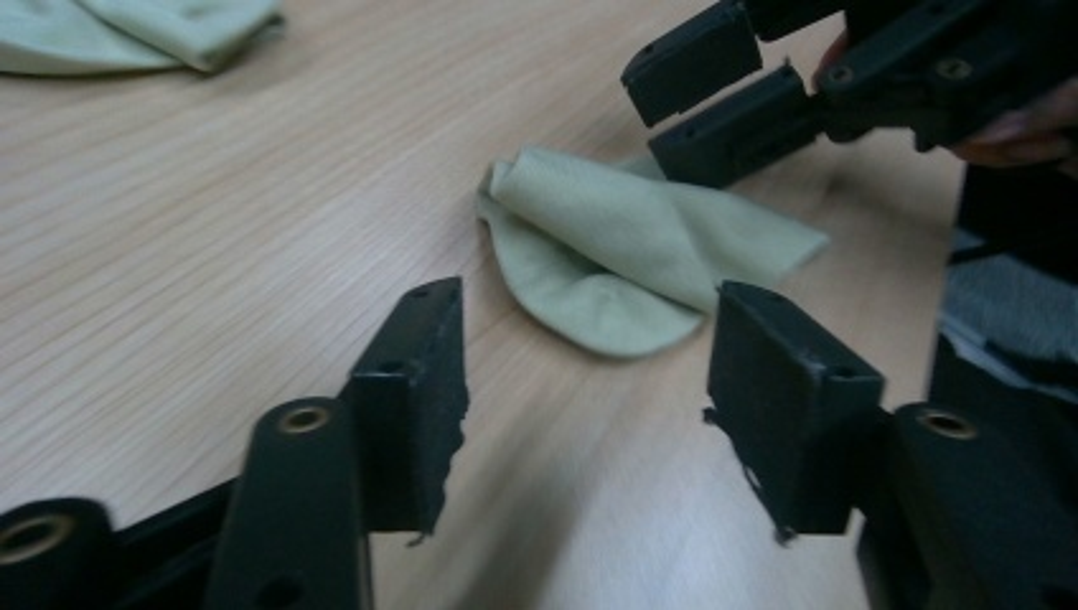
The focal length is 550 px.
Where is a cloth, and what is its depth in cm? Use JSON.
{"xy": [619, 245], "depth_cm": 15.1}
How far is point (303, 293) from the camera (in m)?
0.140
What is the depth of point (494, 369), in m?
0.141
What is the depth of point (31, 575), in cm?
4.8
